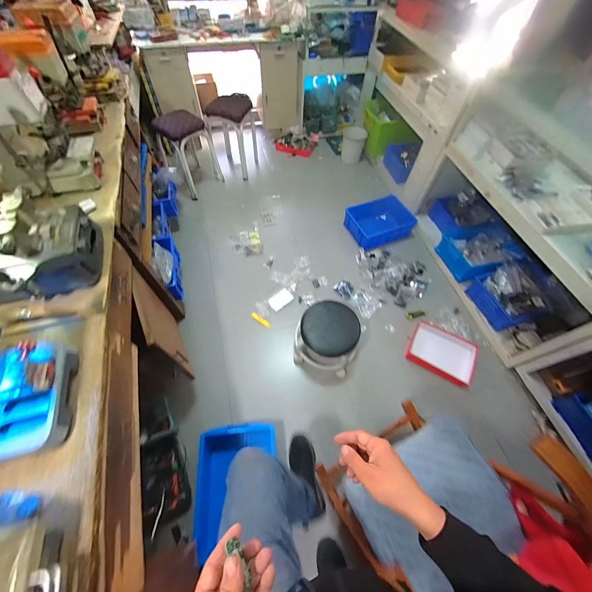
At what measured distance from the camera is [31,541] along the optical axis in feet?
1.333

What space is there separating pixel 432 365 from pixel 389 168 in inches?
59.67

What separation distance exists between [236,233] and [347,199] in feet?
3.485

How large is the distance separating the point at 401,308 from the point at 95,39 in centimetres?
203.4

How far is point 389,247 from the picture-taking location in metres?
1.748

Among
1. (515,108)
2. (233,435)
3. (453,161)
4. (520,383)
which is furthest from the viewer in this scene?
(453,161)

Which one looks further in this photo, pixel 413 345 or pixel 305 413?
pixel 413 345

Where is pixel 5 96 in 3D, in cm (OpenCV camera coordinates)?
(-75.6, -51.8, 69.1)

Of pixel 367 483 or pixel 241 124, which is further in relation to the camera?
pixel 241 124

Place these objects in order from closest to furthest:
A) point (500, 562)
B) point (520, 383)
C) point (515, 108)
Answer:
1. point (500, 562)
2. point (515, 108)
3. point (520, 383)

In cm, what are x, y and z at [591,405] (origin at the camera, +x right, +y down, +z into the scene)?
(117.9, 43.7, 105.9)

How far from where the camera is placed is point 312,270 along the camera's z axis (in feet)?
5.541

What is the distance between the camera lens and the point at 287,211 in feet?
6.277

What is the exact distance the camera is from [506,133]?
1238mm

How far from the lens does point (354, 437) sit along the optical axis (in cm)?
43.2

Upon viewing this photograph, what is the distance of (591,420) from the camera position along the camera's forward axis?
107.5 centimetres

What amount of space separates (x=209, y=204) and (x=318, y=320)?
4.180 feet

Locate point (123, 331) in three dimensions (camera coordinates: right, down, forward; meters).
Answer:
(-0.502, 0.102, 0.773)

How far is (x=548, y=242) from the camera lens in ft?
3.609

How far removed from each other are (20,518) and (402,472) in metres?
0.646

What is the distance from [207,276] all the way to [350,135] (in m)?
1.586

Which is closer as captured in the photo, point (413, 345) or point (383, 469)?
point (383, 469)

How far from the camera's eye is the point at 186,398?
124.1 centimetres
